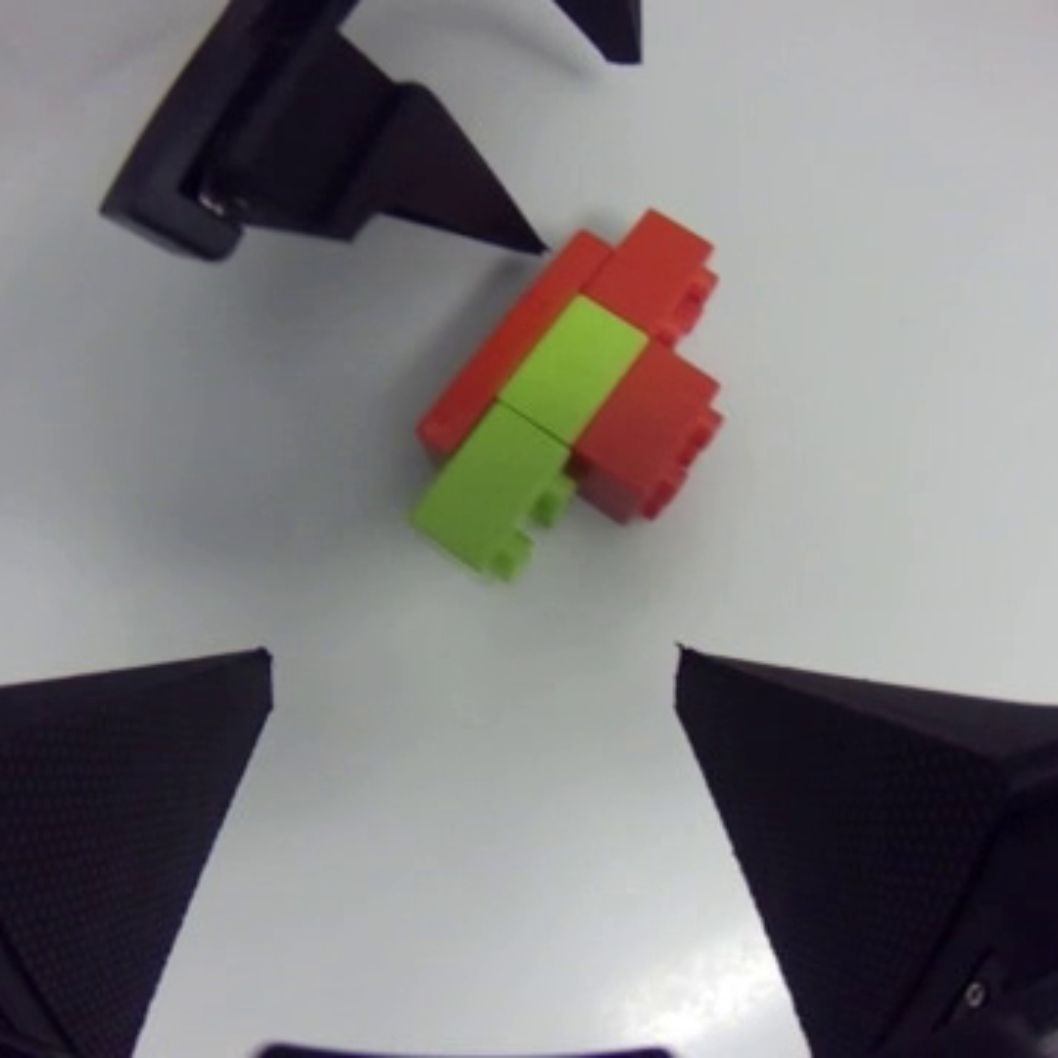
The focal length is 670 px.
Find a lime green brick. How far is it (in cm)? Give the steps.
Location: (583, 354)
Opposite edges: (539, 343), (608, 393)
Size in the image = √((608 − 539)² + (393 − 343)²) = 85 px
True size ≈ 1.8 cm
Depth = focal length × true size ÷ size in the image = 670 × 1.8 ÷ 85 = 14.2 cm
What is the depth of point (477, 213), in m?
0.132
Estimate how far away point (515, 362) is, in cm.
14.1
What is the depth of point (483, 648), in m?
0.157
